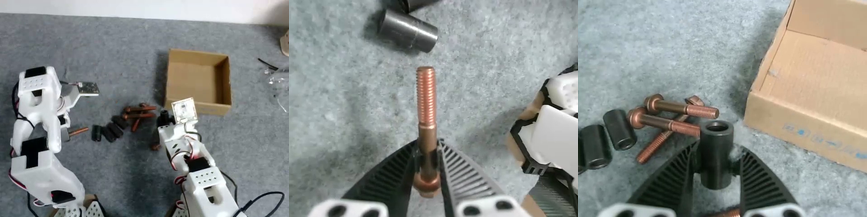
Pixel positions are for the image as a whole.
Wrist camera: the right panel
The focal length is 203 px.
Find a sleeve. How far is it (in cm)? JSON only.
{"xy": [716, 146], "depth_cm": 11.2}
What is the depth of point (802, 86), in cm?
21.0
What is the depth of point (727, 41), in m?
0.248
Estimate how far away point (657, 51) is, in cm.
23.8
